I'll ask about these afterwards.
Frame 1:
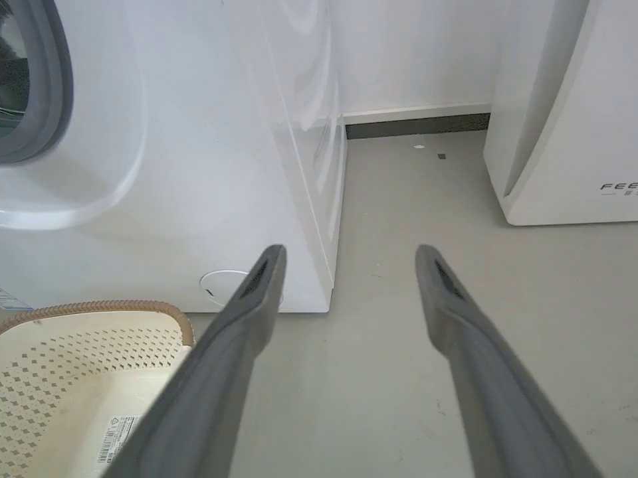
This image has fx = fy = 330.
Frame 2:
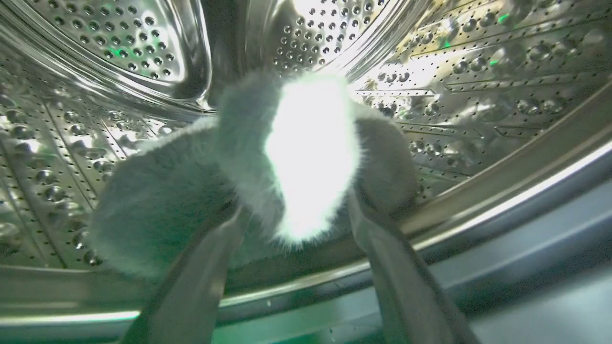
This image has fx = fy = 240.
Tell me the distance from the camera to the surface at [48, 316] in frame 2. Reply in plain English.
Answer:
The camera sees the surface at [48, 316] in frame 2 at a depth of 8.4 centimeters.
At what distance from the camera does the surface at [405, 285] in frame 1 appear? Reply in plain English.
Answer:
Looking through the camera, the surface at [405, 285] in frame 1 is about 53.3 centimeters away.
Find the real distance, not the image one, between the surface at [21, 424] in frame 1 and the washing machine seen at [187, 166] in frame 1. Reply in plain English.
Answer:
The 3D distance between the surface at [21, 424] in frame 1 and the washing machine seen at [187, 166] in frame 1 comes to 43.7 centimeters.
